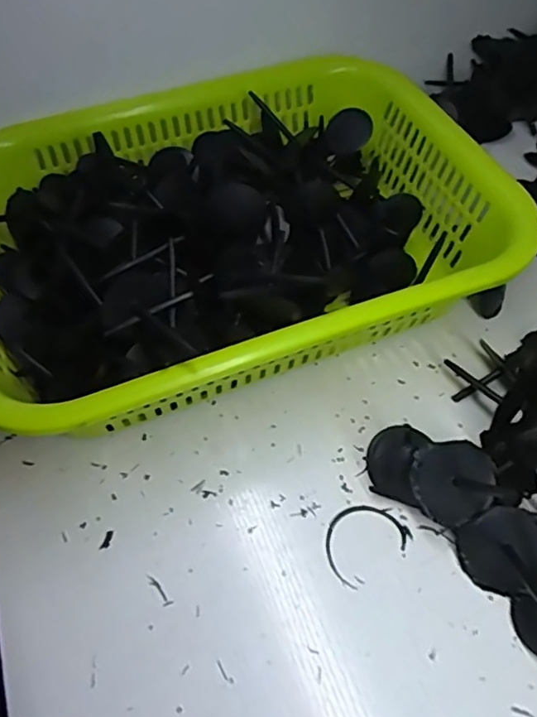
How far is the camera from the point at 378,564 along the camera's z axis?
1.118 feet

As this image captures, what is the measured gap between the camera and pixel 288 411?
38.7 cm

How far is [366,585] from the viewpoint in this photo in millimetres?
335

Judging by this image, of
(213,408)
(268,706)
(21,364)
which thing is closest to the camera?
(268,706)

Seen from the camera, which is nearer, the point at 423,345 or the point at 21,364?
the point at 21,364

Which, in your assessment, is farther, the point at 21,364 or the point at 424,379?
the point at 424,379

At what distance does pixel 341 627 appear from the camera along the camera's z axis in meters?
0.325

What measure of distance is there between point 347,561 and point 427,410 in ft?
0.366

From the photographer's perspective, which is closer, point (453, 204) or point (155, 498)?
point (155, 498)

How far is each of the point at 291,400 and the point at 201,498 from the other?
8.6cm

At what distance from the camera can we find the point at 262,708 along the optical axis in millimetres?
306

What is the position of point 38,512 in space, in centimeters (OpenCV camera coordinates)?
(-13.7, 8.8, 35.0)

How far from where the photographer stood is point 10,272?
0.367 meters

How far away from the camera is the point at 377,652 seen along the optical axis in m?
0.319

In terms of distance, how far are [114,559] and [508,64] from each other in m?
0.545

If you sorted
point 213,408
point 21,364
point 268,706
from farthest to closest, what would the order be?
point 213,408 > point 21,364 > point 268,706

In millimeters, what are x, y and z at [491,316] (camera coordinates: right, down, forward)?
(164, -34, 427)

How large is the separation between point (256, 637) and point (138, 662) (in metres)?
0.061

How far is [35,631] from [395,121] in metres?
0.425

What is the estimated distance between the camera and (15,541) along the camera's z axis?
340 mm

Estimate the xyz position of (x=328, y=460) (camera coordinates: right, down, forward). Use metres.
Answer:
(0.037, 0.060, 0.370)

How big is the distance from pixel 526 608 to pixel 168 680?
188mm

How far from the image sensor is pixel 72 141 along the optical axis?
418 mm
